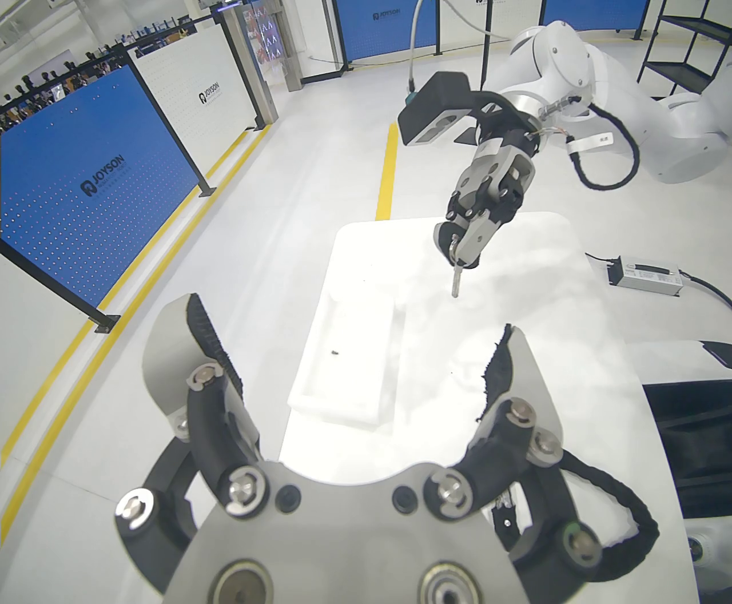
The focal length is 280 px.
lens-to-point (74, 508) distance	1.05 metres
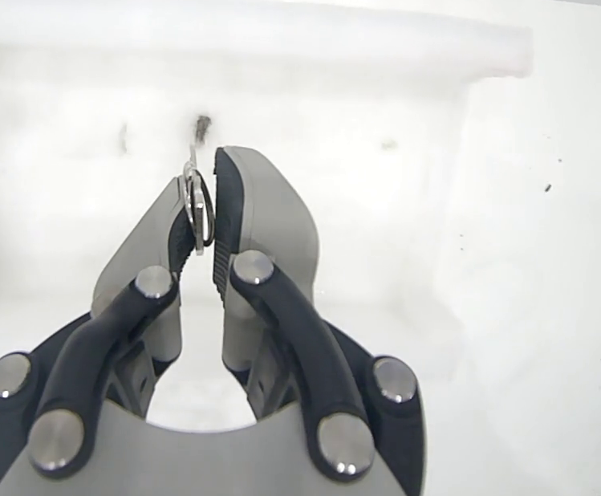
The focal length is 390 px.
lens-to-point (246, 204) distance	0.10 metres
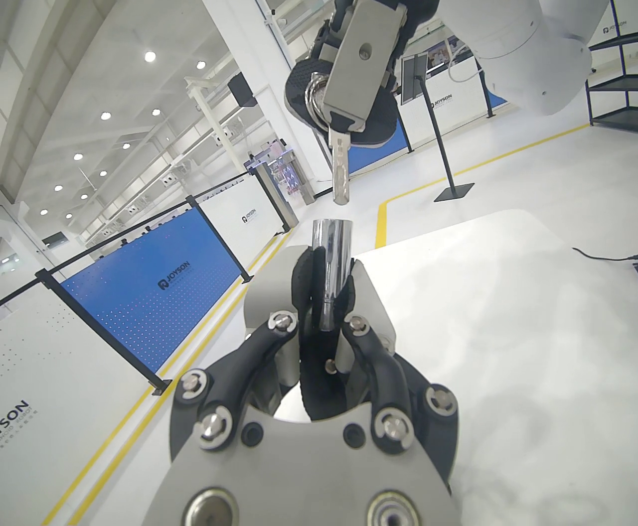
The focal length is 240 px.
lens-to-table at (498, 324) distance	0.34 metres
